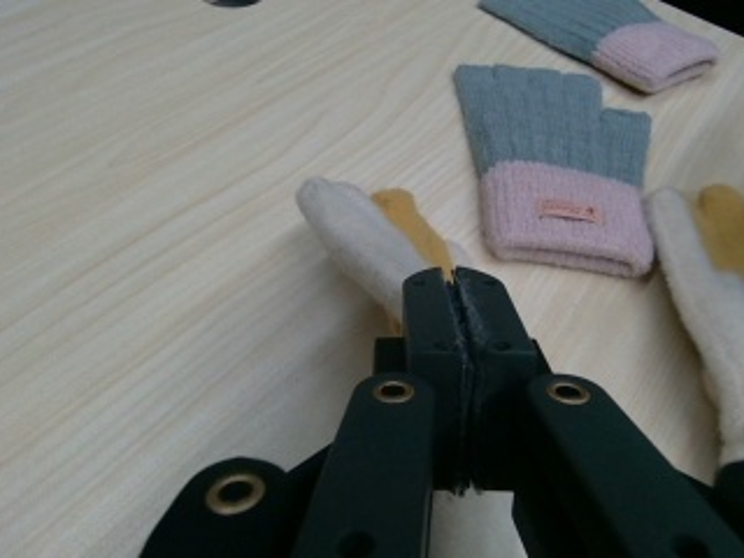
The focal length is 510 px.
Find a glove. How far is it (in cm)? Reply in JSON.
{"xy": [559, 147], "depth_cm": 27.5}
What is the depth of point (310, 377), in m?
0.20
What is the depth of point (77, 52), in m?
0.30
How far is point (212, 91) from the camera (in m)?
0.29
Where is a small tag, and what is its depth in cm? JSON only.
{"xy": [554, 208], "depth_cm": 24.3}
